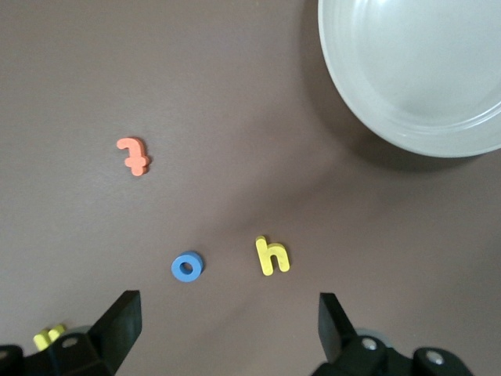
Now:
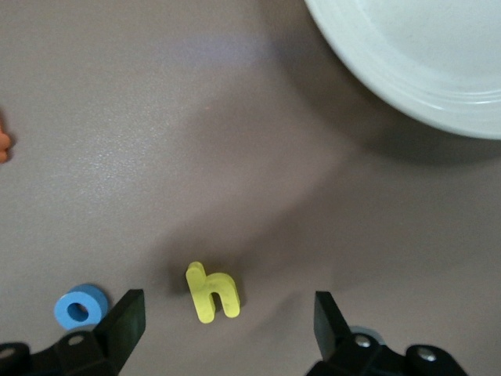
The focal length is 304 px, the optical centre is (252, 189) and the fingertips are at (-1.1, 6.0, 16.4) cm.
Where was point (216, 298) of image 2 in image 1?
[274, 259]
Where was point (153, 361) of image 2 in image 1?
[231, 302]
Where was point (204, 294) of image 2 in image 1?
[267, 256]
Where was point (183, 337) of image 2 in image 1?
[252, 285]
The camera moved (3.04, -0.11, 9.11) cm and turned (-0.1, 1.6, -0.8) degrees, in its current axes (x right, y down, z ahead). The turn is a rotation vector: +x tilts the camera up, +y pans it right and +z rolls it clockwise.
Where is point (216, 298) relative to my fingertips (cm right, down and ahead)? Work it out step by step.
Match in image 1: (274, 259)
Lens distortion: small
With the camera's turn undone = (274, 259) rotated by (0.1, -1.6, 0.8) degrees = (265, 259)
Parallax in x = 265 − 216 = 49 px
Pixels from centre = 265 − 252 = 13 px
Depth = (focal length × move right − pixels from centre × move ahead) / parallax = (304 × 3.04 − 13 × 9.11) / 49 = (924.16 − 118.43) / 49 = 805.73 / 49 = 16.4 cm
Right of the camera = (x − centre x) × depth / focal length = (216 − 252) × 16.4 / 304 = -1.9 cm
Down from the camera = (y − centre y) × depth / focal length = (298 − 189) × 16.4 / 304 = 5.9 cm
Offset = (right, down, depth) − fingertips = (-1.9, 5.9, 16.4) − (-1.1, 6.0, 16.4) = (-0.8, -0.1, 0.0) cm
If I closed now, would that point be between the fingertips? yes
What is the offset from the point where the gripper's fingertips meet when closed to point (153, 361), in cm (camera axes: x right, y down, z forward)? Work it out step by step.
Match in image 1: (231, 302)
Lens distortion: small
With the camera's turn undone = (231, 302) rotated by (0.1, -1.6, 0.8) degrees = (221, 301)
Parallax in x = 221 − 153 = 68 px
Pixels from centre = 221 − 252 = -31 px
Depth = (focal length × move right − pixels from centre × move ahead) / parallax = (304 × 3.04 − (-31) × 9.11) / 68 = (924.16 − (-282.41)) / 68 = 1206.57 / 68 = 17.7 cm
Right of the camera ≈ -5.9 cm
Down from the camera ≈ 10.1 cm
Offset = (right, down, depth) − fingertips = (-5.9, 10.1, 17.7) − (-1.1, 6.0, 16.4) = (-4.8, 4.1, 1.3) cm
If I closed now, would that point be between the fingertips? no
